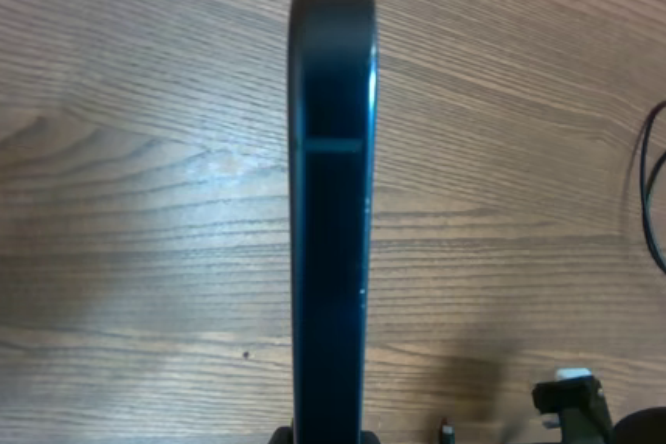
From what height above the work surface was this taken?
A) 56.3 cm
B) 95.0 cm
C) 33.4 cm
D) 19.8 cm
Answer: C
